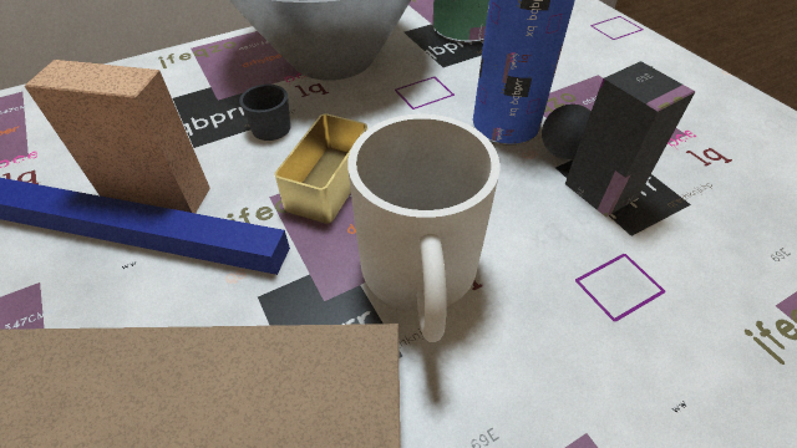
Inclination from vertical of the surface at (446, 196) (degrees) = 1
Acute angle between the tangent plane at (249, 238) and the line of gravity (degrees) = 90
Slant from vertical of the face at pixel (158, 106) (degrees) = 0
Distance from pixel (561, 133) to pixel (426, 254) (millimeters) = 177
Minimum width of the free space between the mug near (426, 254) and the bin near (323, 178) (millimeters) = 29
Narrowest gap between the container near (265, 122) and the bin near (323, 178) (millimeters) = 35
